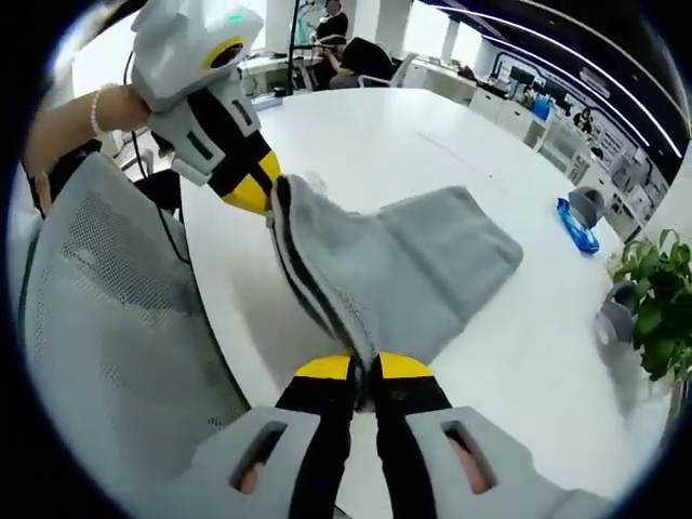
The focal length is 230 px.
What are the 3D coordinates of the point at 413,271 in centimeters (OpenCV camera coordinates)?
(6.5, 2.2, 26.3)

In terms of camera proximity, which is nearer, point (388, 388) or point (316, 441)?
point (316, 441)

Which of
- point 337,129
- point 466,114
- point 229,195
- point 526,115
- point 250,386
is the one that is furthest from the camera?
point 526,115

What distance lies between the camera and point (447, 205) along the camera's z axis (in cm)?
33.8

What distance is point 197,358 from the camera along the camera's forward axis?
0.17 m

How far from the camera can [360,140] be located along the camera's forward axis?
0.46 m

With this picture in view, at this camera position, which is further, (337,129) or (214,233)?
(337,129)

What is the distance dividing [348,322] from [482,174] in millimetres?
497

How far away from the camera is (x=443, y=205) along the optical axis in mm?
338

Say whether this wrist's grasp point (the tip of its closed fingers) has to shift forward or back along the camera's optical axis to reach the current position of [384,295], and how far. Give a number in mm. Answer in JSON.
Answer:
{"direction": "forward", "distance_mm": 108}

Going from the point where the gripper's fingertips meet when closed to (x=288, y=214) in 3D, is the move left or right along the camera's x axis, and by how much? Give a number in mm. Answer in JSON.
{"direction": "left", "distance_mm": 61}

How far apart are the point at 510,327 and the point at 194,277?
41.5 cm

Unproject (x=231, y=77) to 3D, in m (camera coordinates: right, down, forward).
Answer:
(-0.100, -0.140, 0.121)

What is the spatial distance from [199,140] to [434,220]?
29.8 cm

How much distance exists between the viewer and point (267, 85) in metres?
2.15

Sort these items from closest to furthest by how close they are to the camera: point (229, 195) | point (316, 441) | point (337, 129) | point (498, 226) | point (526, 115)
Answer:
point (316, 441), point (229, 195), point (498, 226), point (337, 129), point (526, 115)

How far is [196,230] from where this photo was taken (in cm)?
27.2

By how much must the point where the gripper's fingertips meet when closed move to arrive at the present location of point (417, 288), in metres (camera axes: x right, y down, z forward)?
(0.057, -0.016, 0.123)

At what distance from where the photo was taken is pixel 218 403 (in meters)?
0.15

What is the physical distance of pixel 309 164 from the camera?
384 millimetres

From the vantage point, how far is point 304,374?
0.271 feet

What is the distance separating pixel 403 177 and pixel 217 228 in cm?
31.7

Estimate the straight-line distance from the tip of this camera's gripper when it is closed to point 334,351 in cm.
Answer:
9.5

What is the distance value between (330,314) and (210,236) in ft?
0.81

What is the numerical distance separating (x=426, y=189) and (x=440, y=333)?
250 mm

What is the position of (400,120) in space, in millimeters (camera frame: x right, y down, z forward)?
(124, -386, 580)

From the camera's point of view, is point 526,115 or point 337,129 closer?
point 337,129
